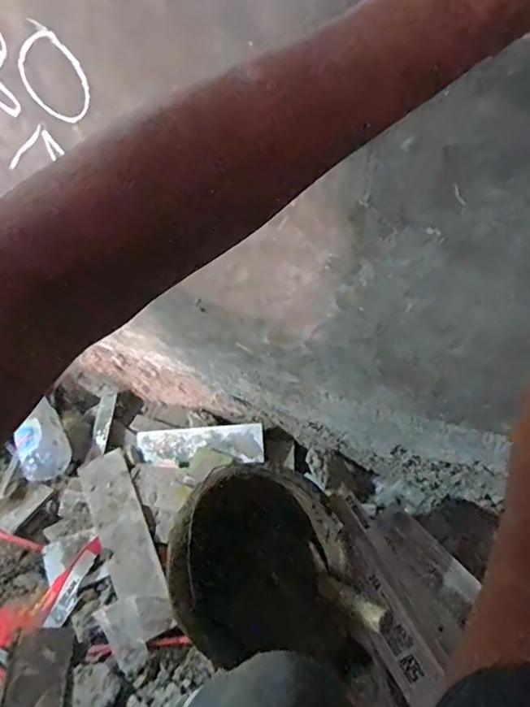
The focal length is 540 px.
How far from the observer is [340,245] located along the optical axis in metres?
0.55

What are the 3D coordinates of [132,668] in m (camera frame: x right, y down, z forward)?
(-0.202, 0.478, 0.813)

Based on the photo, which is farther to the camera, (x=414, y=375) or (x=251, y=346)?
(x=251, y=346)

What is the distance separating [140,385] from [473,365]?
0.69 m

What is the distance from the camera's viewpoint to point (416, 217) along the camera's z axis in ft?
1.62

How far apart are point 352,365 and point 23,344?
521 millimetres

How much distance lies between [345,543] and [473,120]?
561 millimetres

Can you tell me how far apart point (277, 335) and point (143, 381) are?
16.92 inches

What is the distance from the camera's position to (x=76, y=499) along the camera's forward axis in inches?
39.13

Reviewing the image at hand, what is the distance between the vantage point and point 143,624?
0.84 metres

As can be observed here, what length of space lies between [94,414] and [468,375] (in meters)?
0.79

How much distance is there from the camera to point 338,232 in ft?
1.77

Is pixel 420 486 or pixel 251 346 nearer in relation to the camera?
pixel 251 346

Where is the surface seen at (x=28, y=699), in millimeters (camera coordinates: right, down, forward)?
(-347, 509, 788)

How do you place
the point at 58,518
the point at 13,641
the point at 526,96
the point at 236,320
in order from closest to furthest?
the point at 526,96
the point at 236,320
the point at 13,641
the point at 58,518

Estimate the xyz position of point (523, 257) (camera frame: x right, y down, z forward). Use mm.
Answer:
(230, -86, 477)

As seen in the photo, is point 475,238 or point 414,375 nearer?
point 475,238

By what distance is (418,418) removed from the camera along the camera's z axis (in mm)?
742

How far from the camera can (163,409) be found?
1.10 meters

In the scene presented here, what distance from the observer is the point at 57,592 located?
2.861 feet

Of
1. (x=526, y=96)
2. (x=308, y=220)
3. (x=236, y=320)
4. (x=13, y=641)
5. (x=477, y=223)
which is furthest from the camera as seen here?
(x=13, y=641)

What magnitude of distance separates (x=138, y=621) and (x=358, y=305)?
0.61 meters

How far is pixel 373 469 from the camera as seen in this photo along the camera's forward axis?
3.099ft
